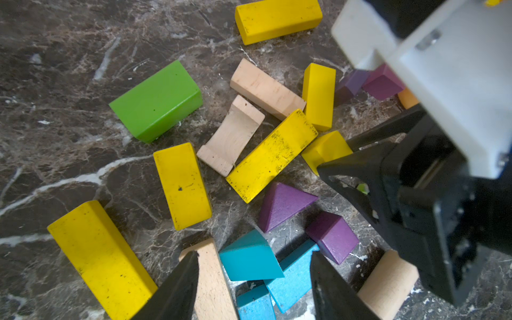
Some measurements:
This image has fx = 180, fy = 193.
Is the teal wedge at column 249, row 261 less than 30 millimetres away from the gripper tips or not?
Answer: no
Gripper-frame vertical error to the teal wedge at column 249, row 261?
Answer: 48 millimetres down
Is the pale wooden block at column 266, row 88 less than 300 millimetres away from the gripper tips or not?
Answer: yes
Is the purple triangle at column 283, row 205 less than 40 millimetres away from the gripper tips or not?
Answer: no
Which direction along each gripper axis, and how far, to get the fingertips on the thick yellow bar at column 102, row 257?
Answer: 113 millimetres left, then 33 millimetres down, then 26 millimetres forward
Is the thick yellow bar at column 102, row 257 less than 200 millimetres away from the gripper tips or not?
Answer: yes
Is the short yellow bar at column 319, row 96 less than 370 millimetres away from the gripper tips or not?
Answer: yes
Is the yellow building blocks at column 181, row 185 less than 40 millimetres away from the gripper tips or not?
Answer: no
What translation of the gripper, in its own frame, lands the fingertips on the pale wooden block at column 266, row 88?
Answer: 12 millimetres right, then 67 millimetres up, then 121 millimetres forward
